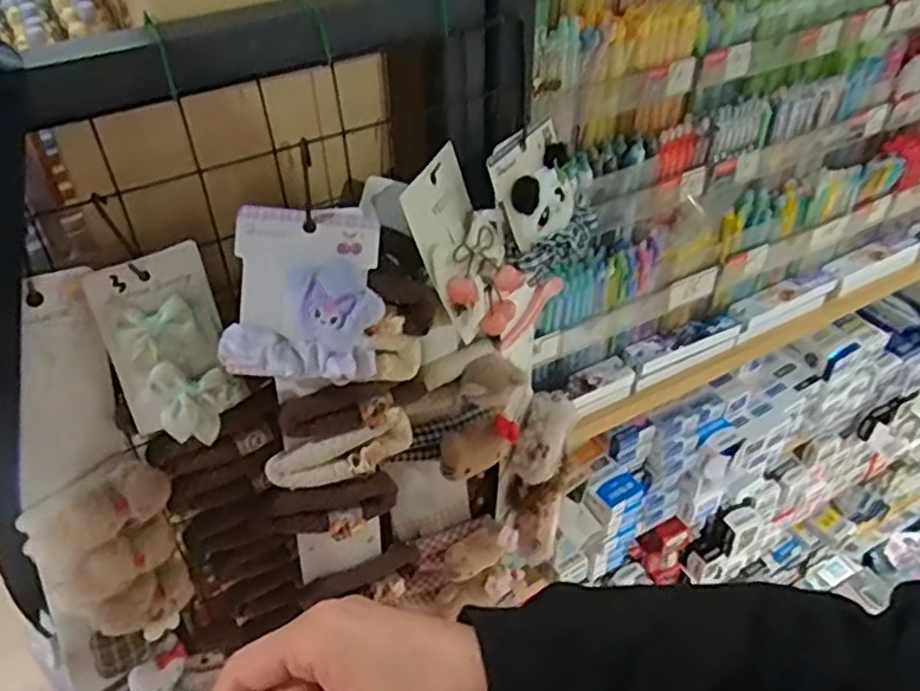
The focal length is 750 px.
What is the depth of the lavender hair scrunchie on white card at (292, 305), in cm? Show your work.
Opposite edges: (302, 210), (302, 384)
True size ~ 9.9 cm
Apparent size = 384 - 210 = 174 px
Depth = focal length * true size / apparent size = 750 * 9.9 / 174 = 42.7 cm
